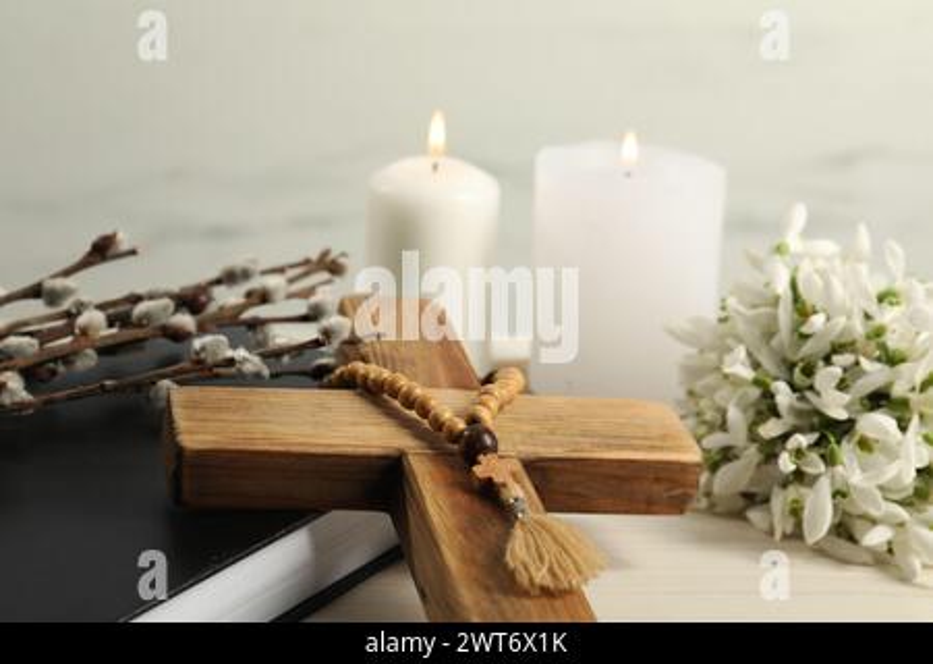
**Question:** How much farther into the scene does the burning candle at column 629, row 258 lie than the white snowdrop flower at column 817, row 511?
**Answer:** 138 mm

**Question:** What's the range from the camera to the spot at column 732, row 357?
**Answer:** 799 mm

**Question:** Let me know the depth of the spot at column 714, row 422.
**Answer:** 822 mm

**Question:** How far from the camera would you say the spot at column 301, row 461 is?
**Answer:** 697 mm

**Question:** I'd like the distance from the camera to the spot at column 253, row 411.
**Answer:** 721 mm

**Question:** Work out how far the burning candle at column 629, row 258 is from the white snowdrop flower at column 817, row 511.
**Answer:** 171 mm

